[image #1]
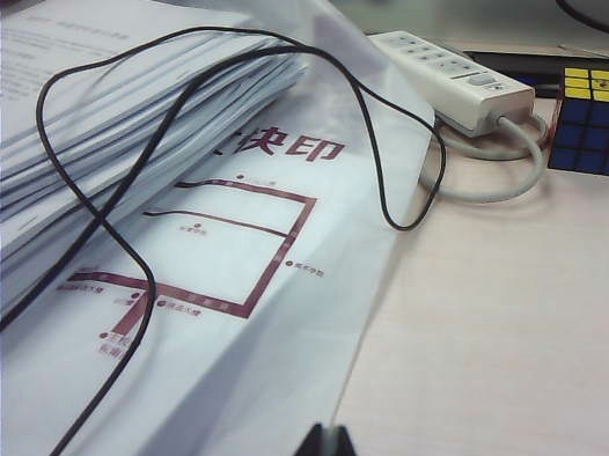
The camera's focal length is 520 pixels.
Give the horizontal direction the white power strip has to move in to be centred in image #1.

left

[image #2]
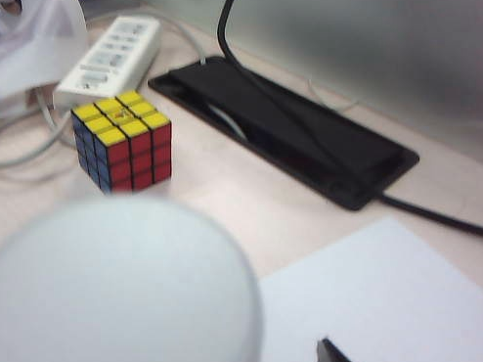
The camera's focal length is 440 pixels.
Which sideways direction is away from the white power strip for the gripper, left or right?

right

